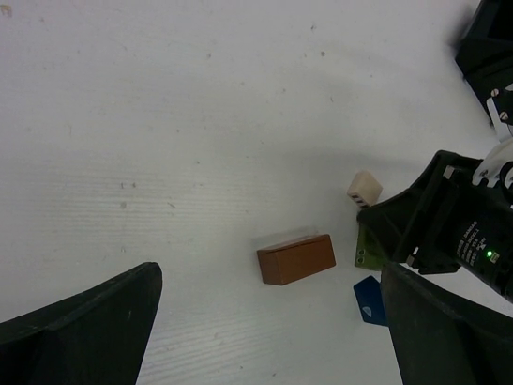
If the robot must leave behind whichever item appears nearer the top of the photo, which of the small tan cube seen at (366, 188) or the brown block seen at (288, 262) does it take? The brown block
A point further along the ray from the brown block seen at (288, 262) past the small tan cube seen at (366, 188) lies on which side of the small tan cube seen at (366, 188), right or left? Right
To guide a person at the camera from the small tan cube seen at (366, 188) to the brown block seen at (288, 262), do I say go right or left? Left
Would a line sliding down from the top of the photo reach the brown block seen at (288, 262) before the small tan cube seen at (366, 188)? No
